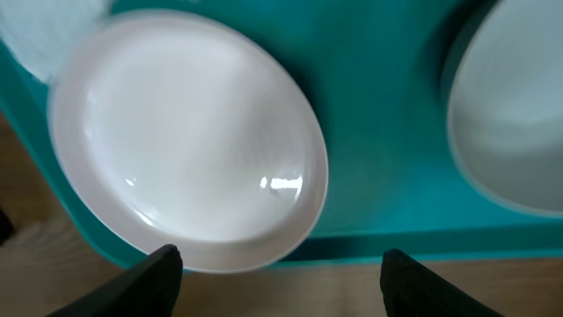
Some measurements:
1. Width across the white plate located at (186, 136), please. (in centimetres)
18.9 cm
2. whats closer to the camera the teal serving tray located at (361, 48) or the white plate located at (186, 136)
the teal serving tray
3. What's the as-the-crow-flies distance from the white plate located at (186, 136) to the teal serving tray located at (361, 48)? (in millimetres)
124 mm
